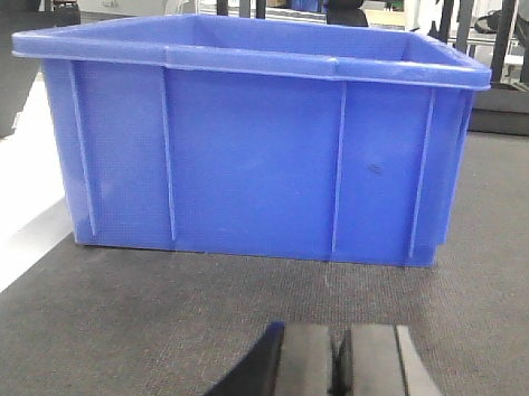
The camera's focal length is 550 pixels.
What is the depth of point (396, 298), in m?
0.43
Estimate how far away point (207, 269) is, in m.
0.46
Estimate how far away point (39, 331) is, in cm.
36.4
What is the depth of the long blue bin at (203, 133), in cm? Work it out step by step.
Real span ~ 32.0 cm
Edges: (55, 124), (461, 150)
Span in pixels = sqrt((461 - 55)**2 + (150 - 124)**2) = 407 px
Distance = focal length * real span / span in pixels = 550 * 32.0 / 407 = 43.2 cm
